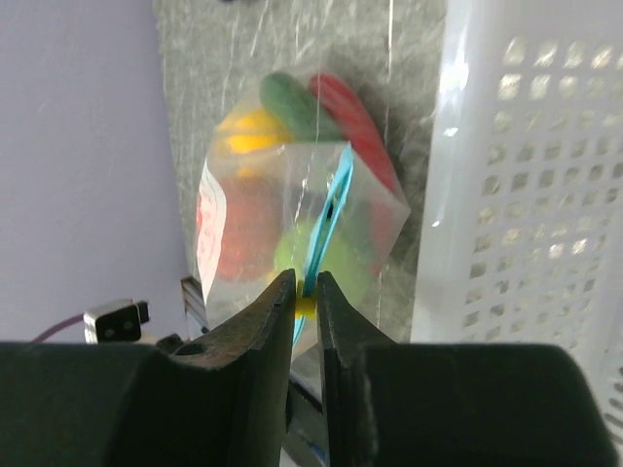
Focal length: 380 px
How far does pixel 245,77 lie from the point of view of this shot? Give it in inches.
About 16.4 inches
When you look at this photo, can you tell me which of the two, pixel 129,224 or pixel 417,22, is positioned farther away from the camera that took it?
Pixel 129,224
Determine whether pixel 142,280 is located at a distance greater than 16 inches from the camera.
Yes
Is pixel 77,32 or pixel 463,330 the nearer one?
Pixel 463,330
How long would a straight line from pixel 245,77 to pixel 129,224 be? Give it in inches.
About 16.0 inches
